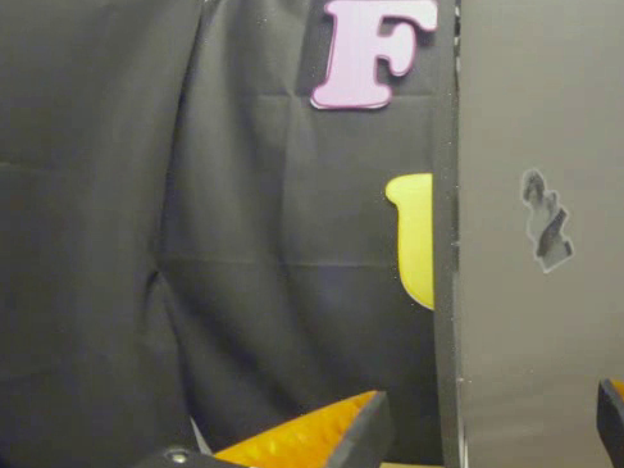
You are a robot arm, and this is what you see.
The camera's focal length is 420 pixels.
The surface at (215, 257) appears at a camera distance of 91.4 cm.
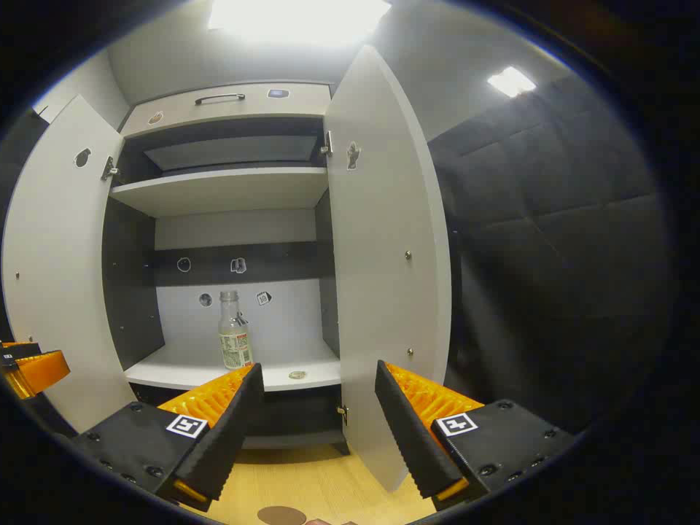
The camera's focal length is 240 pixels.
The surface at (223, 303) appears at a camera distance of 38.5 cm.
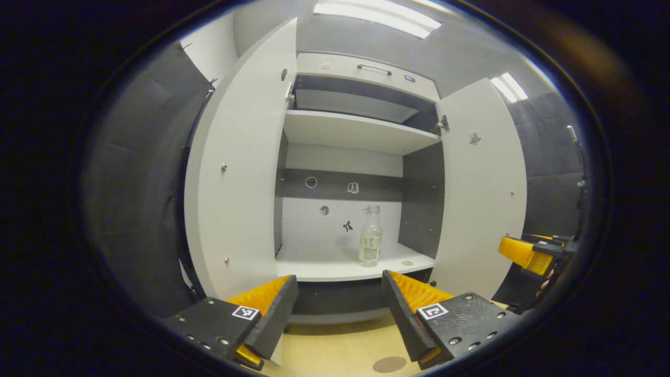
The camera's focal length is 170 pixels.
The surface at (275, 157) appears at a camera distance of 32.8 cm.
